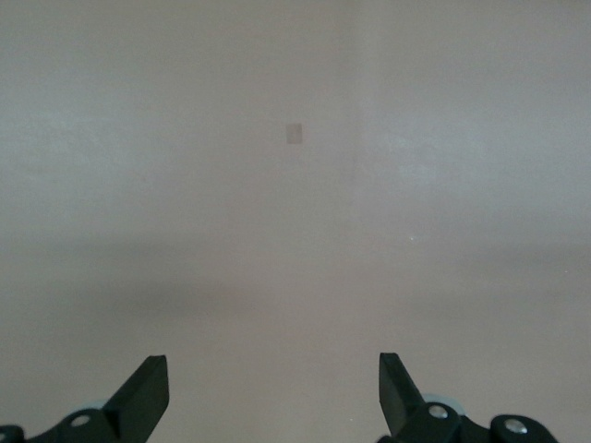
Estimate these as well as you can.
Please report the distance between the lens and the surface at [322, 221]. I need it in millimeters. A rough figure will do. 556 millimetres
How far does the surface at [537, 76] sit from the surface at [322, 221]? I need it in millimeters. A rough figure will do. 398 millimetres
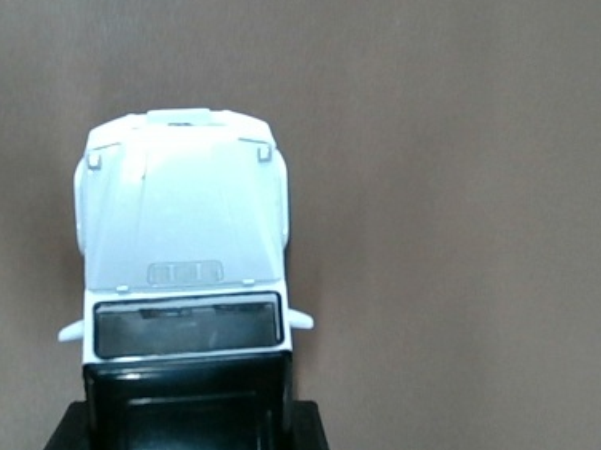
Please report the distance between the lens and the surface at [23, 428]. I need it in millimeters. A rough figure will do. 171 millimetres
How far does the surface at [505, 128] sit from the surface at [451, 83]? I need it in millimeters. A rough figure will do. 21 millimetres
